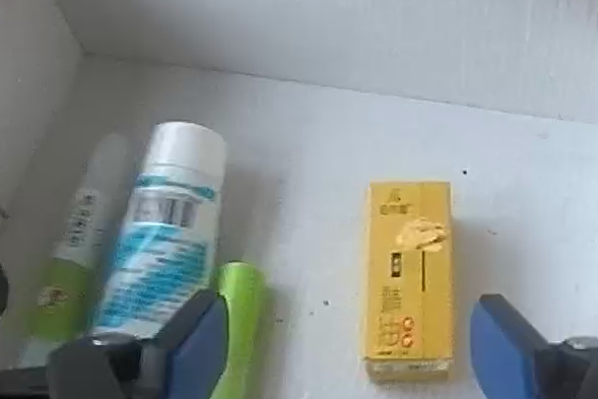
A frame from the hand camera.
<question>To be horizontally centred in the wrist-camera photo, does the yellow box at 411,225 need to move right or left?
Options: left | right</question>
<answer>left</answer>
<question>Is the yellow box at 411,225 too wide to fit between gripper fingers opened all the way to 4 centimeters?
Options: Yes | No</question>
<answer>No</answer>
